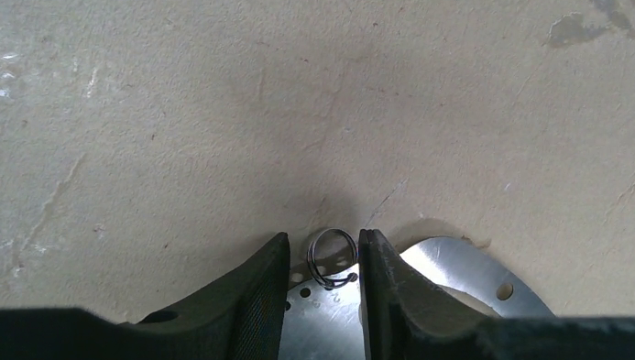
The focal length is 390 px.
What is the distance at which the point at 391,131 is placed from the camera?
156mm

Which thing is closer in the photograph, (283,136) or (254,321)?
(254,321)

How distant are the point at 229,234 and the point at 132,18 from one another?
0.078 m

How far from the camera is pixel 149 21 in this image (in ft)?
0.421

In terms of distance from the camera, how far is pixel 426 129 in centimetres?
15.9

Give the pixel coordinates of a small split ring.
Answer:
(332, 257)

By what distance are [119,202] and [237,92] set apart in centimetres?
5.4

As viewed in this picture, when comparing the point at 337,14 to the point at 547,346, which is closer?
the point at 547,346

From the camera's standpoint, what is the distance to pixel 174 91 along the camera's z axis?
13.4 centimetres

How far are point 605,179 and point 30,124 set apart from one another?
9.64 inches

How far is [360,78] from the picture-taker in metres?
0.148

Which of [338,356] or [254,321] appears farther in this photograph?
[338,356]

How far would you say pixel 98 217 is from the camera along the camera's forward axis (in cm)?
13.7

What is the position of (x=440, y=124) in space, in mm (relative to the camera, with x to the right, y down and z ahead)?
(51, -23, 160)

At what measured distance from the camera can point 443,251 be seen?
172 mm

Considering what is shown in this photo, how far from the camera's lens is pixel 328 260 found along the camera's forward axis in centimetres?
16.0

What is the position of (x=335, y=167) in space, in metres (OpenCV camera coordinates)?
(0.007, -0.005, 0.153)

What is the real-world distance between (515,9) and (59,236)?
0.632 feet
